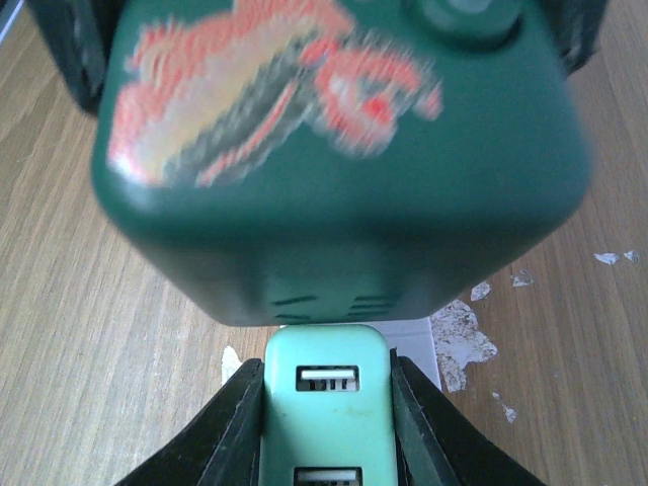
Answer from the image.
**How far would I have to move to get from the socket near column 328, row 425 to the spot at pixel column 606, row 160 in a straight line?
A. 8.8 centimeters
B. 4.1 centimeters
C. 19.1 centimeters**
C

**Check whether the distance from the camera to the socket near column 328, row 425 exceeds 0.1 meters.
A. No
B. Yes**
A

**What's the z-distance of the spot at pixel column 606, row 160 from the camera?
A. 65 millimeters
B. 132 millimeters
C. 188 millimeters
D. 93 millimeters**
C

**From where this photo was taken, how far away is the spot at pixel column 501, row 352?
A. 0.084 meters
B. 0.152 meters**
B

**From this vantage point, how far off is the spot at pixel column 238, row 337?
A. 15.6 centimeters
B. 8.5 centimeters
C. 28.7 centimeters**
A

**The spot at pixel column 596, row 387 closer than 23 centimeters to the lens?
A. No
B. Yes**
B

